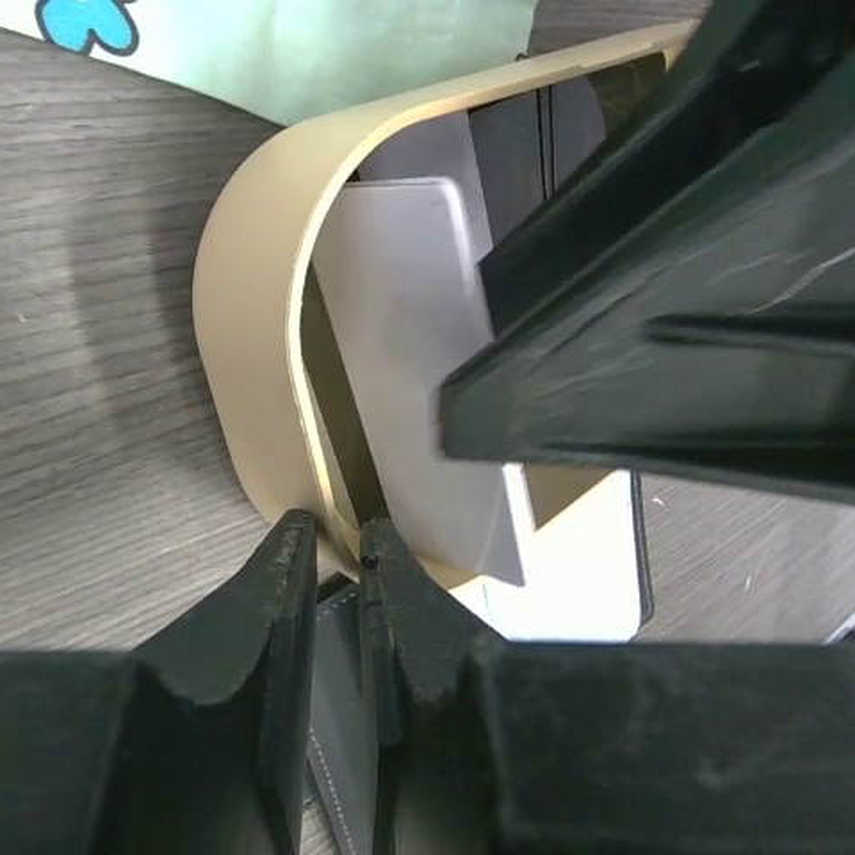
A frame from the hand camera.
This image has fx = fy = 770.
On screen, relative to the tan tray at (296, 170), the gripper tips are lower.
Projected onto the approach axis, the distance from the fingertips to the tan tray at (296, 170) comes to 3 centimeters.
